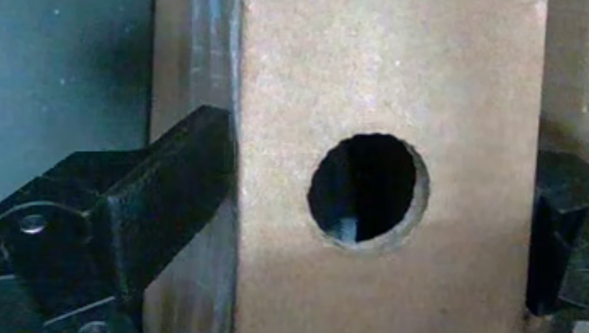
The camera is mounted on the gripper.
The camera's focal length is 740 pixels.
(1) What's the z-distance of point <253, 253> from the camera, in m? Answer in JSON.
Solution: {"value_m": 0.118}
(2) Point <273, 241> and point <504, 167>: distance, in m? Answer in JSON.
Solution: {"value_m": 0.040}
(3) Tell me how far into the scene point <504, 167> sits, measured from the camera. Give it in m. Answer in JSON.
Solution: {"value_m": 0.123}
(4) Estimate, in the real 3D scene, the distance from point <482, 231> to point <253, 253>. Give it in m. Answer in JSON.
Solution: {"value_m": 0.038}
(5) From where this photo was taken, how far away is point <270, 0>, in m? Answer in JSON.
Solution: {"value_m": 0.113}
